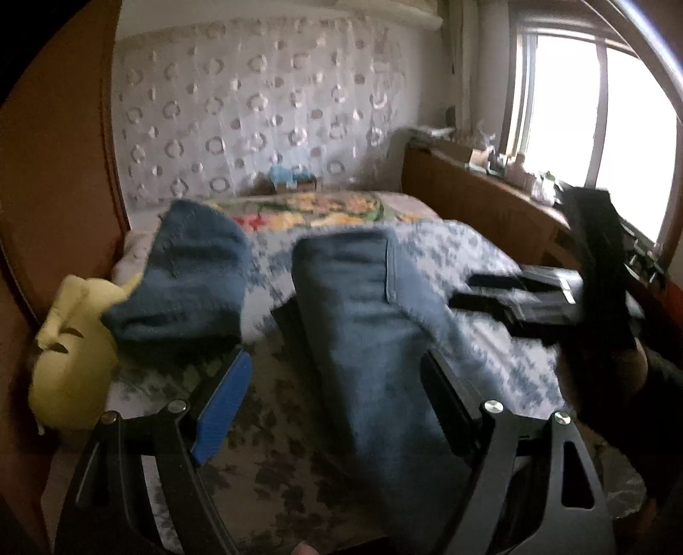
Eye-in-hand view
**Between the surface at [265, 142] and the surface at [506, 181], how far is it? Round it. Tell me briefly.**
roughly 1.7 metres

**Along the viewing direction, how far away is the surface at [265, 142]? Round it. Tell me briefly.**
About 1.7 metres.

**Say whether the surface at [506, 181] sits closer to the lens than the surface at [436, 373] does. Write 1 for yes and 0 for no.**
0

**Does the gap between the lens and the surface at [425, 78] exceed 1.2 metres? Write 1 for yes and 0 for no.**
1

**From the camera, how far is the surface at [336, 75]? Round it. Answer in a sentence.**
I'd say 1.5 metres.

